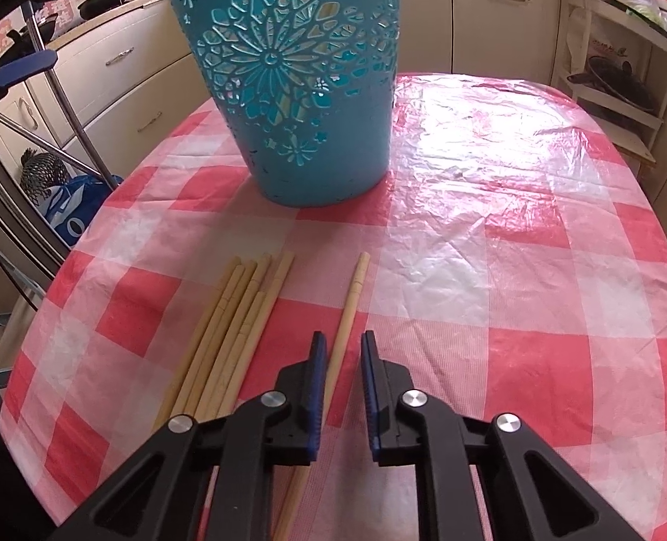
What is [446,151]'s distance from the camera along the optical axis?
0.666 ft

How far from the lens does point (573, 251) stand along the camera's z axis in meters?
0.135

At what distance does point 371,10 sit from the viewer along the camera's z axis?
9.3 cm

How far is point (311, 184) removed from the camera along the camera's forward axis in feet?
0.562

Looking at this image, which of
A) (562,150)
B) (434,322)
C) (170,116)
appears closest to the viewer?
(434,322)

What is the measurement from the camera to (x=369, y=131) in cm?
15.3

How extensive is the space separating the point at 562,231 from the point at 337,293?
14.2 centimetres

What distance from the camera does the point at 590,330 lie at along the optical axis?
10.7 cm

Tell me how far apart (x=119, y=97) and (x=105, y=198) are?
0.614 m

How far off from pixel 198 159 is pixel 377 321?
22.7cm

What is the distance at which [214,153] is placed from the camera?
251 mm

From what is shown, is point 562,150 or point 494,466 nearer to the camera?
point 494,466

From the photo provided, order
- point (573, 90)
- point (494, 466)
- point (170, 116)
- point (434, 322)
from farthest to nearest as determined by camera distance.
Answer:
1. point (170, 116)
2. point (573, 90)
3. point (434, 322)
4. point (494, 466)

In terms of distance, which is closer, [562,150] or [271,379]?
[271,379]

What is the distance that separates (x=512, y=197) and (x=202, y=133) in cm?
30.0

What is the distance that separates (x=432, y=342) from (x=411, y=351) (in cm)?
1.1

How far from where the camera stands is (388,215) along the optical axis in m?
0.173

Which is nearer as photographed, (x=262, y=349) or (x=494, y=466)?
(x=494, y=466)

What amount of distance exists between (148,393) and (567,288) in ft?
0.745

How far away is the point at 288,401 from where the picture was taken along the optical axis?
0.254 ft

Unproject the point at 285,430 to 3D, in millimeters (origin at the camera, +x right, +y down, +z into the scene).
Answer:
(-13, 41, 70)

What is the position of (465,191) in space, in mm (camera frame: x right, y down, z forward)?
(84, -51, 176)

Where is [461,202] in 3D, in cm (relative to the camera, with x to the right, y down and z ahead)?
(7.8, -4.2, 17.1)
